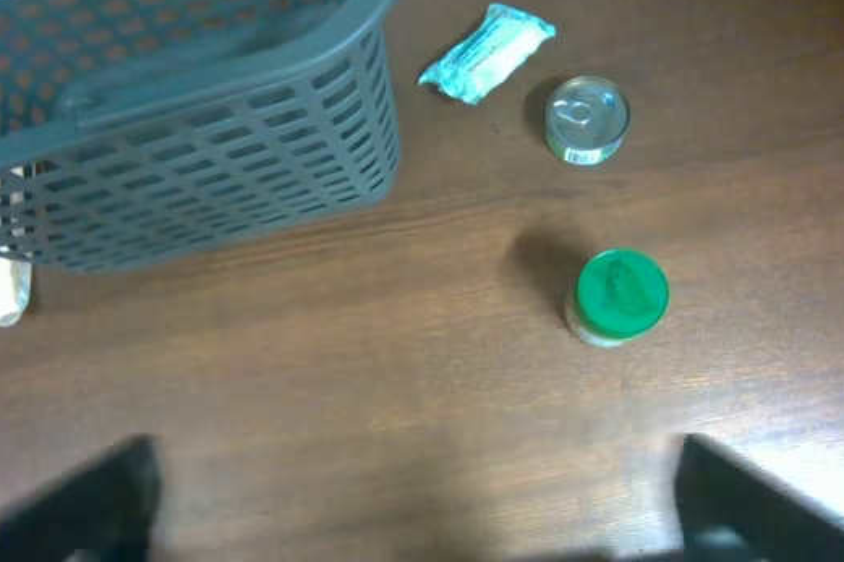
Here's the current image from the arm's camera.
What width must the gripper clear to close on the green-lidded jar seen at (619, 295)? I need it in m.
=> 0.068
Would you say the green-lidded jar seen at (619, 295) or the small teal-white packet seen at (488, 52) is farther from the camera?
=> small teal-white packet
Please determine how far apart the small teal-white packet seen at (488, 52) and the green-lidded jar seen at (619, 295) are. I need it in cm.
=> 27.0
